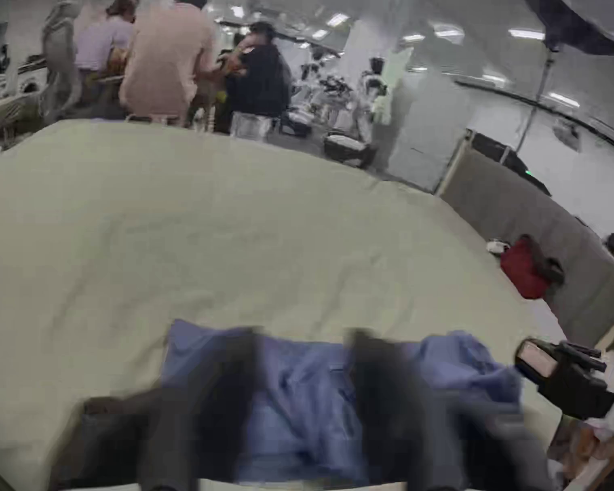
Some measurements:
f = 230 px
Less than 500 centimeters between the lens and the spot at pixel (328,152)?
yes
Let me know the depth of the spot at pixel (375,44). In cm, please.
398.3 centimeters
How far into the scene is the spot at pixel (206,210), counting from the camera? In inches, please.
15.3 inches
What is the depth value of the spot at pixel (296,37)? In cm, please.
539.4 centimeters
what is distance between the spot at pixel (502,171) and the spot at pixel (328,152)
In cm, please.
235.9 centimeters
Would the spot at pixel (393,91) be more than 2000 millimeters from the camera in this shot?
yes
